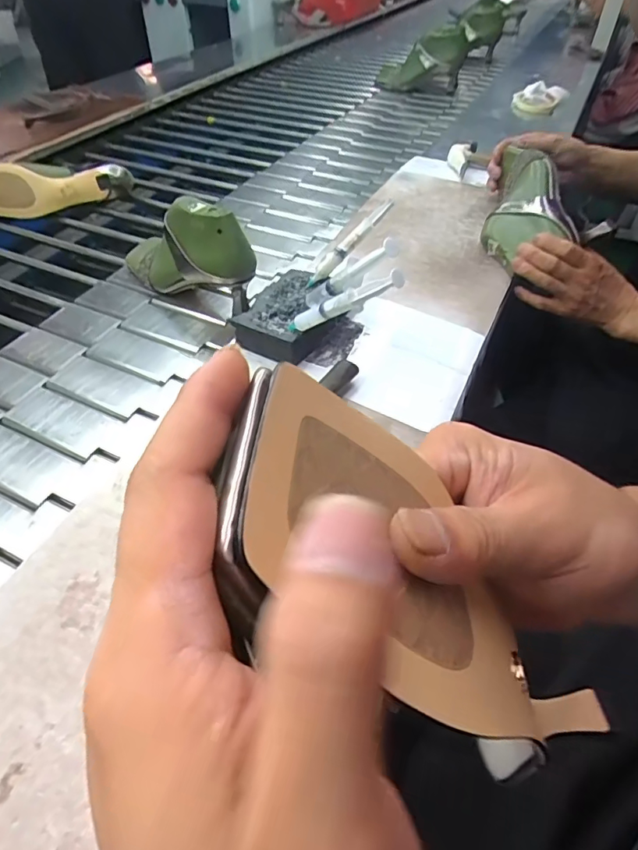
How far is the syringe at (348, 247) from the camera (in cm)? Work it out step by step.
Edges: (389, 200), (309, 287)
Physical size: about 13.5 cm
Apparent size = sqrt((389 - 309)^2 + (287 - 200)^2) = 118 px
Focal length: about 500 px
Distance from the camera = focal length * physical size / apparent size = 500 * 13.5 / 118 = 57.2 cm
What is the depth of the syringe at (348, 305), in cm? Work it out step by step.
Edges: (290, 328), (404, 277)
Physical size: about 11.5 cm
Apparent size = sqrt((404 - 290)^2 + (328 - 277)^2) = 125 px
Distance from the camera = focal length * physical size / apparent size = 500 * 11.5 / 125 = 46.0 cm
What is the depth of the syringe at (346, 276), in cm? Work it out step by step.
Edges: (306, 305), (399, 245)
Physical size: about 10.2 cm
Apparent size = sqrt((399 - 306)^2 + (305 - 245)^2) = 111 px
Distance from the camera = focal length * physical size / apparent size = 500 * 10.2 / 111 = 45.9 cm
